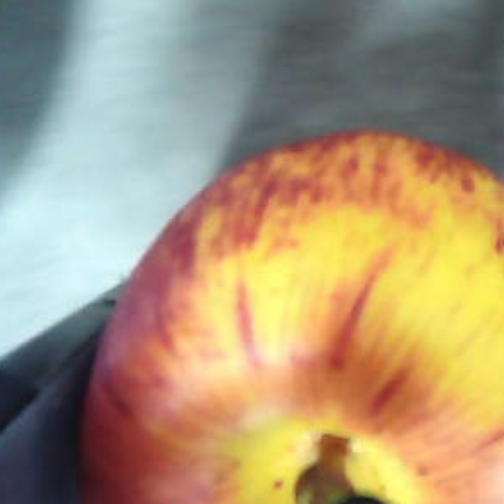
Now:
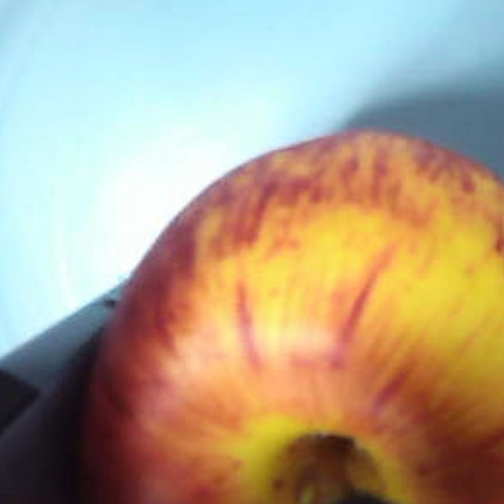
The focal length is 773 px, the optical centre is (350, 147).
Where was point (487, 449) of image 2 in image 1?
moved
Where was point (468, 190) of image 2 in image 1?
moved
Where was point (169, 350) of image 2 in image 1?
moved
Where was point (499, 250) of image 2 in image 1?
moved
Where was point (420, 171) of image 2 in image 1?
moved
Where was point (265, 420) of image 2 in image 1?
moved
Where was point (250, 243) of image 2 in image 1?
moved
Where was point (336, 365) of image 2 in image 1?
moved
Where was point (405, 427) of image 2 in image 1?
moved
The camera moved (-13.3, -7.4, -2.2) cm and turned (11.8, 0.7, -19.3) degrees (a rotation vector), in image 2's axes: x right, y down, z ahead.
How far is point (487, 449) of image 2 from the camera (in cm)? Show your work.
Match in image 1: it moved, so can't triangulate
Depth by eye ≈ 8.2 cm
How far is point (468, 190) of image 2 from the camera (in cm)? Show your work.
Match in image 1: it moved, so can't triangulate
Depth by eye ≈ 9.2 cm
